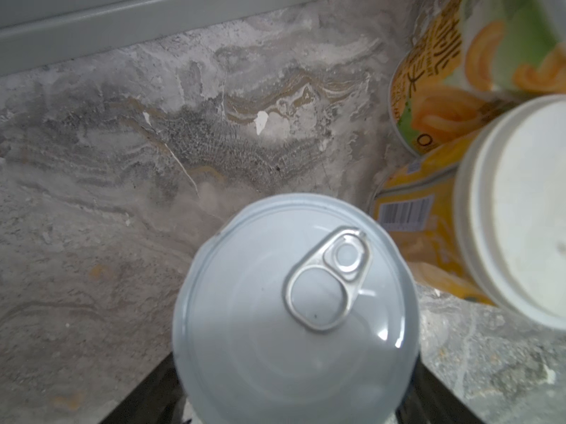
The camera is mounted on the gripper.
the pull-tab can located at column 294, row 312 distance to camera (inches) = 2.9
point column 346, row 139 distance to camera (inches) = 5.6
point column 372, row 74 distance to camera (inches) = 5.7
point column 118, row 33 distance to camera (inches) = 5.0
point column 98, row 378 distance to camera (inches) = 4.8
